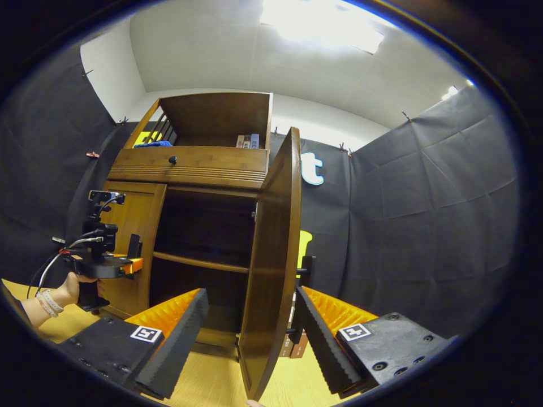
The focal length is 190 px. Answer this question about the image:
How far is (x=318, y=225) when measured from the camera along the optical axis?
1.14 metres

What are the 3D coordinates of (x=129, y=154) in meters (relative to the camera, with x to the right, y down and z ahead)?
(-0.533, -0.224, 0.514)

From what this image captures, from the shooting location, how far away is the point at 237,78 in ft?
5.72

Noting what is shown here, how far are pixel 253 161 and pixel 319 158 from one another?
3.106ft

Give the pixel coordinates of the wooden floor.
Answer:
(214, 385)

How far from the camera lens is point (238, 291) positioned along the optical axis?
788 millimetres

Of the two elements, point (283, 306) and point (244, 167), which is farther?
point (244, 167)

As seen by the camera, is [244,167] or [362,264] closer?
[244,167]

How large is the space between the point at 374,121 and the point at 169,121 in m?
2.68

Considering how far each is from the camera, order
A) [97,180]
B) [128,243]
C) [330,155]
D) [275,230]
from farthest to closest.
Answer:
[330,155], [97,180], [128,243], [275,230]

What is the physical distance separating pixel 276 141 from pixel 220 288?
1.22m

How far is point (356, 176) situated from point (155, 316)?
1.43 m

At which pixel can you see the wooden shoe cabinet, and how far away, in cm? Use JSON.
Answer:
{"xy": [203, 169], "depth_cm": 51.6}

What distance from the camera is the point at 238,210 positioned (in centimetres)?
75.4

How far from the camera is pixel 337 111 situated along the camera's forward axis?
206.3 cm

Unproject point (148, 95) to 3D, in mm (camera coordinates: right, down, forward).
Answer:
(-1681, -1805, 1696)

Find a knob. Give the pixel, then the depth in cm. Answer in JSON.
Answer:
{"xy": [172, 160], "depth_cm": 50.0}

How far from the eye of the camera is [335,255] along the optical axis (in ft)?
3.59

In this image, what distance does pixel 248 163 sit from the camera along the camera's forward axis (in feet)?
1.77

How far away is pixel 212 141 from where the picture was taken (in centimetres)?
102.9
